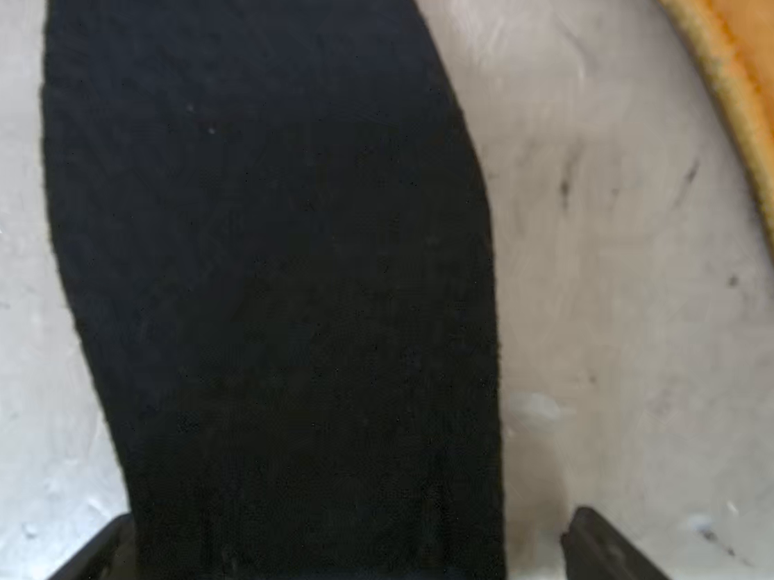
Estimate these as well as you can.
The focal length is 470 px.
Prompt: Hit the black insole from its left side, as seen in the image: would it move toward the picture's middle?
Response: Yes

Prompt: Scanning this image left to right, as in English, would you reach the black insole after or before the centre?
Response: Before

